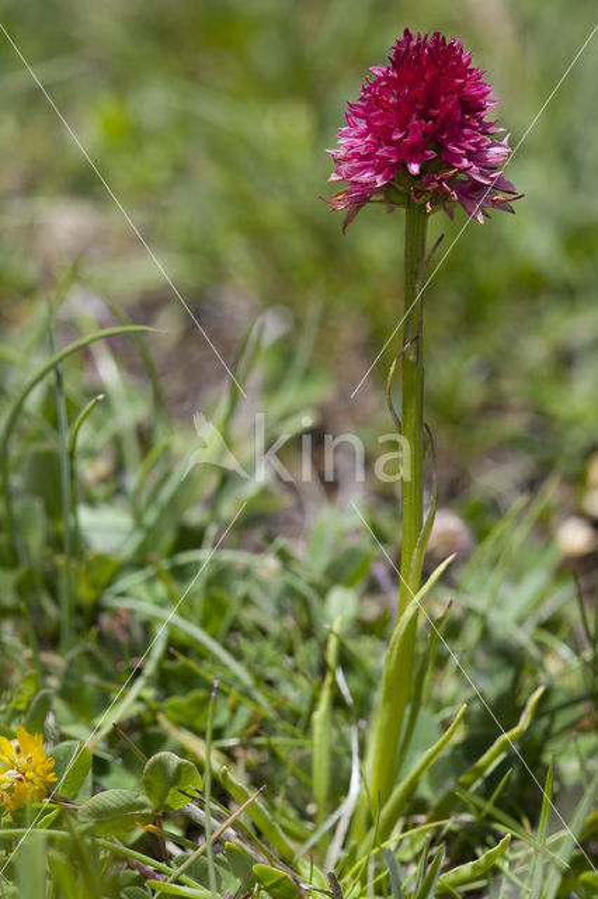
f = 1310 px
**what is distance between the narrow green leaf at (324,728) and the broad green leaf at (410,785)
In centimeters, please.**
about 2.1 centimeters

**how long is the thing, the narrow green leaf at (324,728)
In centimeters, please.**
about 3.7 centimeters

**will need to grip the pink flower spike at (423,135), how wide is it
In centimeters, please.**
about 2.6 centimeters

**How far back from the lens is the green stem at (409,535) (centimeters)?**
about 21.8 centimeters

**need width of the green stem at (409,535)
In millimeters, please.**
about 3 millimeters

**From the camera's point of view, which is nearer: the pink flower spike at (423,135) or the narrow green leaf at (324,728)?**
the pink flower spike

